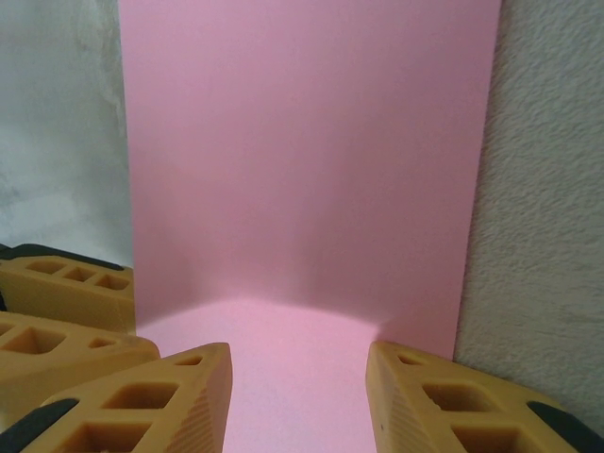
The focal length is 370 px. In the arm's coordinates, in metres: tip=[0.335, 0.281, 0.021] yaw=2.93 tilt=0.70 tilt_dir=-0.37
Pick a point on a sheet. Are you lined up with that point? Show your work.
Sheet: at (302, 170)
Where the gripper would land, going straight down: (324, 340)
Offset right in the image ≈ -0.006 m
Offset up in the image ≈ 0.046 m
Image right, in the arm's axes = (cos(yaw), sin(yaw)) = (cos(2.93), sin(2.93)) = (-0.978, 0.210)
Image up, in the arm's axes = (-sin(yaw), cos(yaw)) = (-0.210, -0.978)
Move = offset right · image right + offset up · image up = -0.006 · (-0.978, 0.210) + 0.046 · (-0.210, -0.978) = (-0.004, -0.046) m
New position = tip + move = (0.335, 0.281) + (-0.004, -0.046) = (0.331, 0.235) m
Distance to move = √((-0.004)² + (-0.046)²) = 0.046 m
Lined up (within 0.02 m)? 0.046 ≥ 0.02, so no
